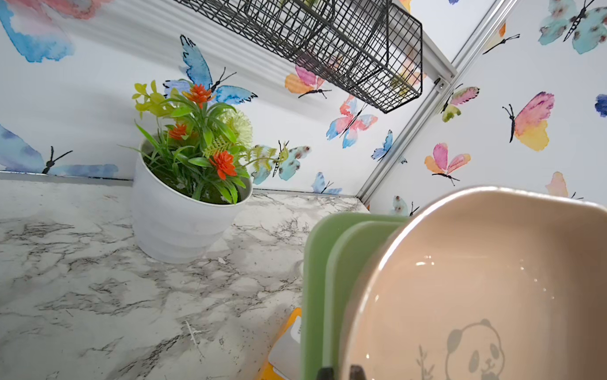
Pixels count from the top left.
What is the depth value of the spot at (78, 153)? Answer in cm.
From the lens, the spot at (78, 153) is about 42.6 centimeters away.
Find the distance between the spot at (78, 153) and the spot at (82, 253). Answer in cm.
From the spot at (78, 153) to the spot at (82, 253) it is 14.8 centimeters.
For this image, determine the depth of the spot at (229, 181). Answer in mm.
The spot at (229, 181) is at a depth of 339 millimeters.
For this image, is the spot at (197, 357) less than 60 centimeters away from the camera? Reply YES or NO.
YES
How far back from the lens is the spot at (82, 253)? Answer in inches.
From the viewpoint of this photo, the spot at (82, 253) is 13.5 inches away.
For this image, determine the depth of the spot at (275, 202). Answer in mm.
The spot at (275, 202) has a depth from the camera of 623 millimeters.
